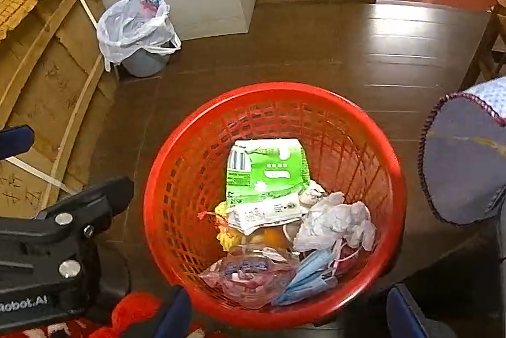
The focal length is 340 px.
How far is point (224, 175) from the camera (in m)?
0.362
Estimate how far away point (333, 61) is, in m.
1.065
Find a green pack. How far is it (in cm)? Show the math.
Location: (263, 170)
Edge pixels: (226, 176), (306, 158)
Apparent span = sqrt((306 - 226)^2 + (176 - 158)^2) = 82 px
Real span ≈ 8.3 cm
Distance = focal length * real span / apparent span = 340 * 8.3 / 82 = 34.4 cm
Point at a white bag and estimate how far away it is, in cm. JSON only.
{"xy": [132, 24], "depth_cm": 97.0}
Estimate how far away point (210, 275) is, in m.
0.281
